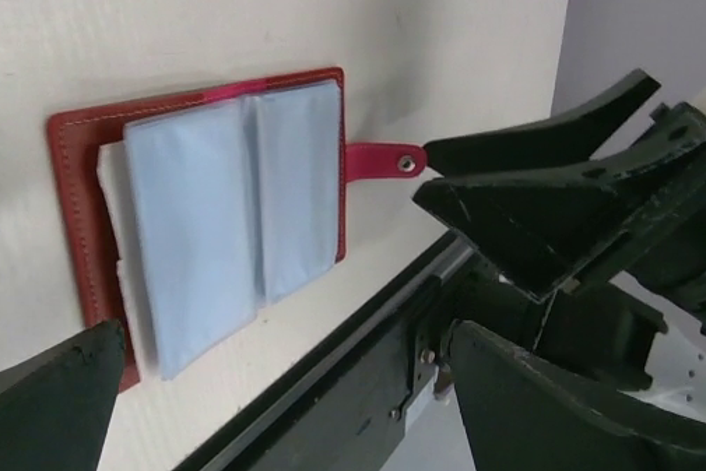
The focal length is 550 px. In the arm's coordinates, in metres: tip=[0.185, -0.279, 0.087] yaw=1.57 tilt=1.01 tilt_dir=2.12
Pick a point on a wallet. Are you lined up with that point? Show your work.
Wallet: pixel (204, 196)
Going straight down, the gripper lands at: (124, 270)
Gap right in the picture ≈ 0.036 m
Gap up in the picture ≈ 0.017 m
Picture right, in the arm's axes = (cos(yaw), sin(yaw)) = (cos(1.57), sin(1.57)) = (0.001, 1.000)
Picture up, in the arm's axes = (-sin(yaw), cos(yaw)) = (-1.000, 0.001)
Move = gap right * picture right + gap up * picture up = 0.036 * (0.001, 1.000) + 0.017 * (-1.000, 0.001) = (-0.017, 0.036) m
New position = tip + move = (0.185, -0.279) + (-0.017, 0.036) = (0.168, -0.243) m
Distance to move = sqrt((-0.017)^2 + 0.036^2) = 0.040 m
Lined up (within 0.02 m)? 0.040 >= 0.02, so no
